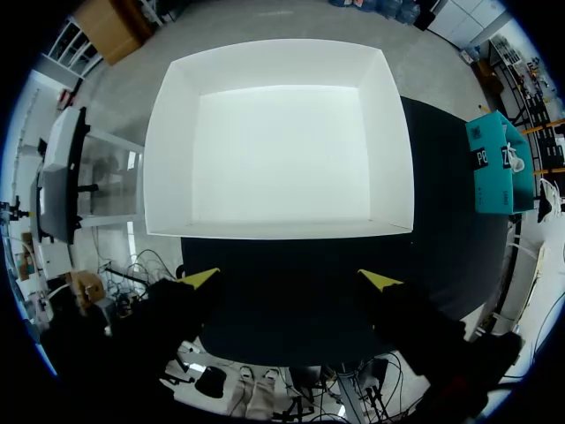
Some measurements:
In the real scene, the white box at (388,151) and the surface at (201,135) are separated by 0.364 meters, point to point.
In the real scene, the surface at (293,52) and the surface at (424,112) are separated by 0.364 meters, point to point.
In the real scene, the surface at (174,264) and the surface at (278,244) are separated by 1.193 meters, point to point.
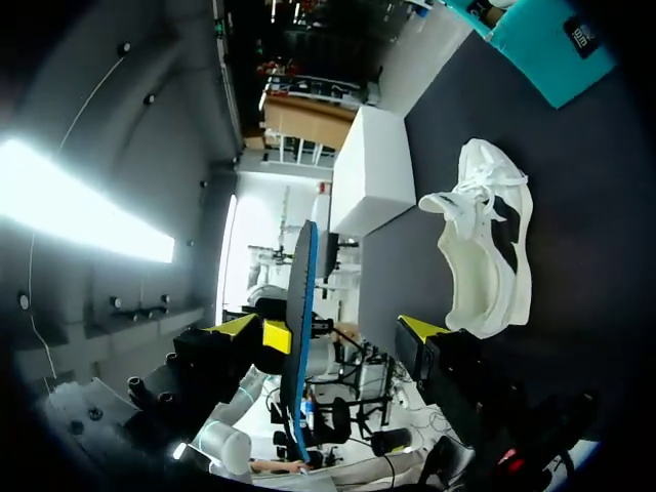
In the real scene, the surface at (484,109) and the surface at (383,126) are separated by 0.315 meters, point to point.
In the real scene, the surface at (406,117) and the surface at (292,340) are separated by 0.663 meters, point to point.
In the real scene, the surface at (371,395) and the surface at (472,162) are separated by 2.084 meters, point to point.
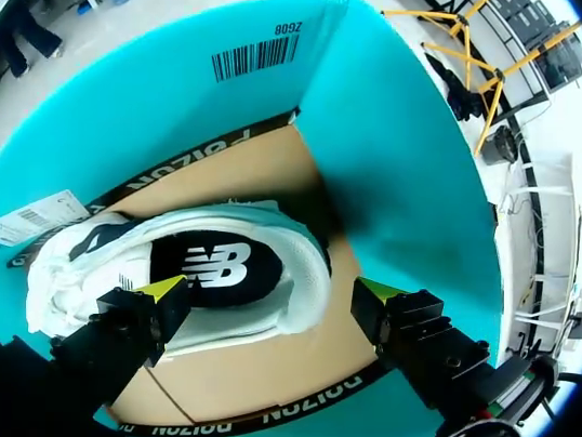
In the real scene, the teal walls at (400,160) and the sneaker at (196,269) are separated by 0.143 meters, point to point.
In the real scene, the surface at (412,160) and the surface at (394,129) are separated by 0.017 meters, point to point.
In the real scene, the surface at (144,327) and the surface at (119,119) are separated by 0.093 meters, point to point.
